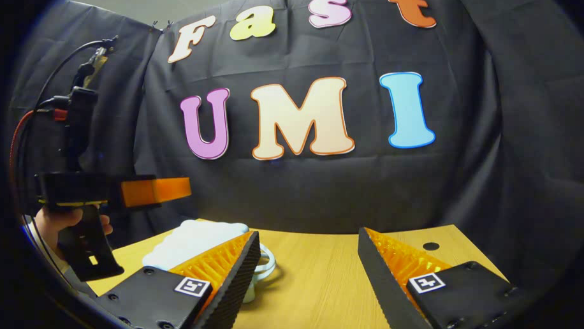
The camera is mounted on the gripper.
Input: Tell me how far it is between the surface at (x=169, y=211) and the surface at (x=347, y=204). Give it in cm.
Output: 93.5 cm
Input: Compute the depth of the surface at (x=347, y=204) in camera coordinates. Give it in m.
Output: 0.678 m
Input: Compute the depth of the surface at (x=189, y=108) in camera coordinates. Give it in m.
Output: 0.822 m
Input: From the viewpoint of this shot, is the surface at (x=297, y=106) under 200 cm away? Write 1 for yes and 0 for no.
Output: 1
